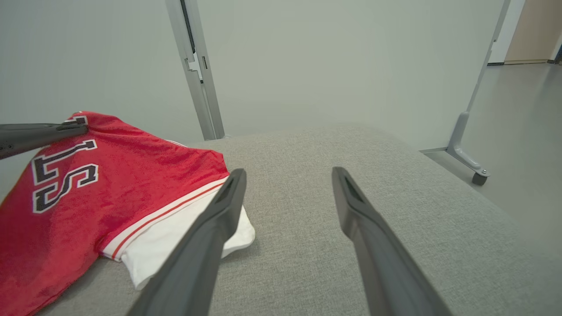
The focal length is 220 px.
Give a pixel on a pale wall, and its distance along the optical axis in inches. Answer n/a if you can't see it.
(329, 66), 27.9 inches
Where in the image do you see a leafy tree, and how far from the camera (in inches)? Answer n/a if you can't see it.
n/a
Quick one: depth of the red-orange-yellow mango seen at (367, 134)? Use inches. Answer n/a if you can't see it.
n/a
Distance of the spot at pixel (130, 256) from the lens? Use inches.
The camera sees the spot at pixel (130, 256) at a depth of 8.4 inches.
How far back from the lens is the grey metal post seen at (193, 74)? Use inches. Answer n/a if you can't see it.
Judging by eye, the grey metal post seen at (193, 74) is 26.0 inches from the camera.
